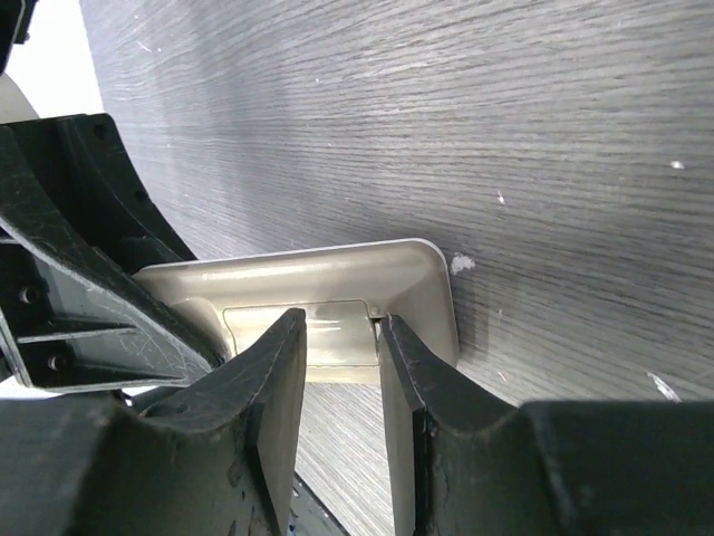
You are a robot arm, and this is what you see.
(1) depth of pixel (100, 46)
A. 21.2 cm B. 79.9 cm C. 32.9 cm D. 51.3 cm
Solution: D
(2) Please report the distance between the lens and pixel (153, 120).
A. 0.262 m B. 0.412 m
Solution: B
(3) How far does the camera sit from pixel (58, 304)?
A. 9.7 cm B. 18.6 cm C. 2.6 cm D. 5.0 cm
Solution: B
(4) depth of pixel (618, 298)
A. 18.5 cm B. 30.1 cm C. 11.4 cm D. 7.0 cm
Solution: C
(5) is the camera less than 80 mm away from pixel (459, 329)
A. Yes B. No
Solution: B
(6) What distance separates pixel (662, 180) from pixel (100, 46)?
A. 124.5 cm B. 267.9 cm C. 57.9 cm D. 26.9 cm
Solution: C
